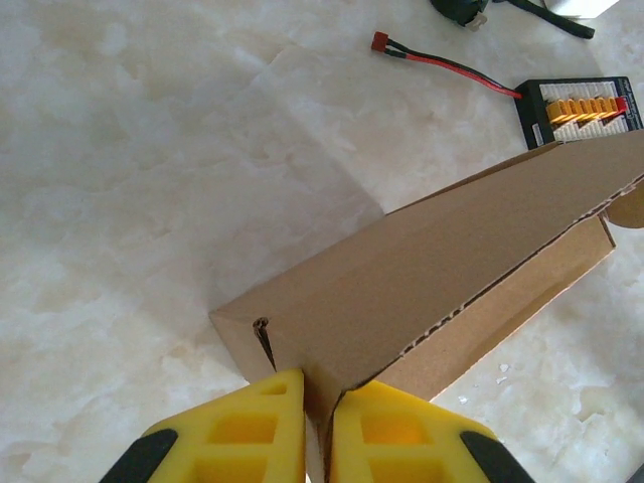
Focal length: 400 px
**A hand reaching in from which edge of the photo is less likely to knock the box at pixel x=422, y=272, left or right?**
left

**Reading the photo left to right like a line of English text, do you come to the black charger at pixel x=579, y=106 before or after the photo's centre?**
after

